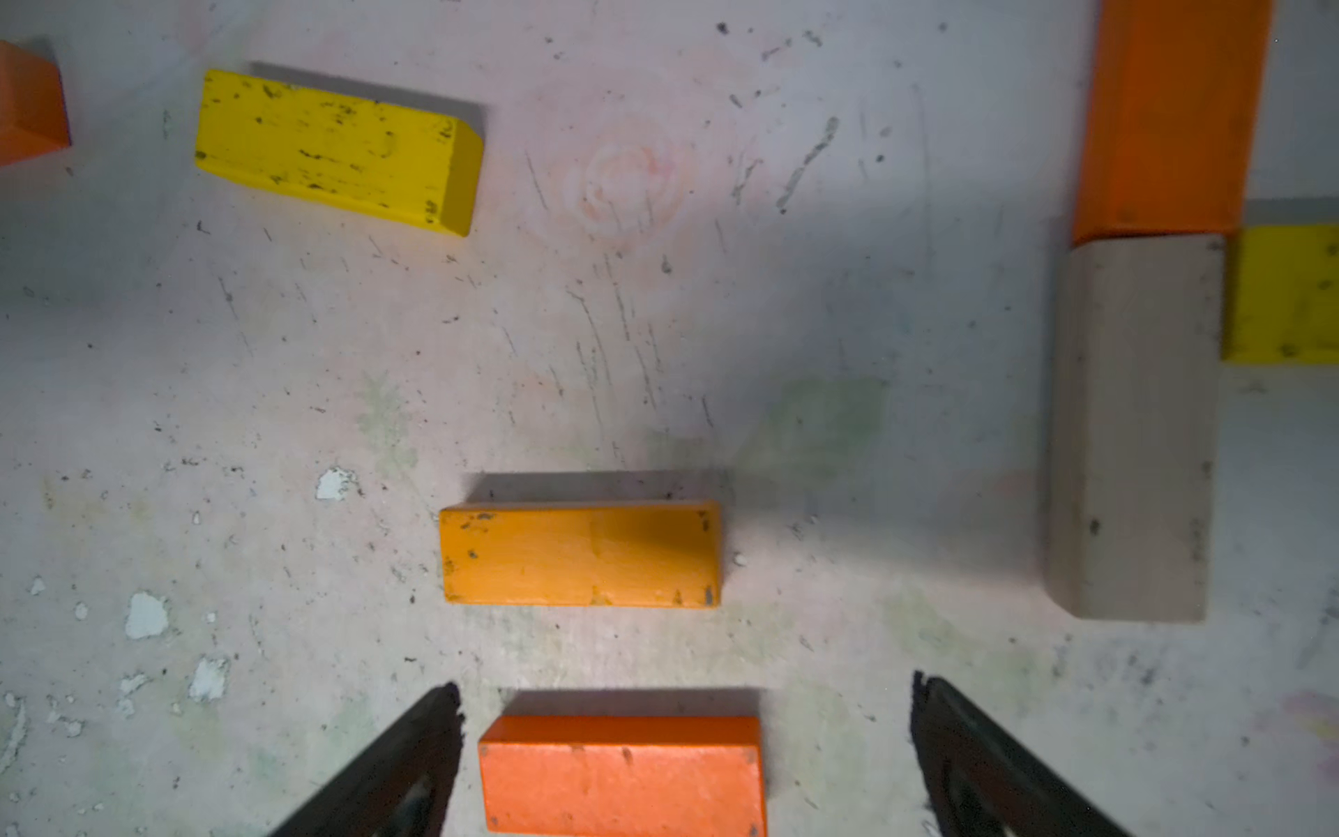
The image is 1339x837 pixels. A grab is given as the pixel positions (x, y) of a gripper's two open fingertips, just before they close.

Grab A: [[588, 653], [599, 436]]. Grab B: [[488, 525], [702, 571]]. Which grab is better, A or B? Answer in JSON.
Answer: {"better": "A", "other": "too_narrow"}

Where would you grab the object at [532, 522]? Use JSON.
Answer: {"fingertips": [[579, 461], [591, 628]]}

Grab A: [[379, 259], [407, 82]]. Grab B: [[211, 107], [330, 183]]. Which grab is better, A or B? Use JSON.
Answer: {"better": "A", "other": "finger_hits_object"}

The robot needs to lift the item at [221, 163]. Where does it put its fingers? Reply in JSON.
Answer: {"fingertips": [[337, 246], [363, 76]]}

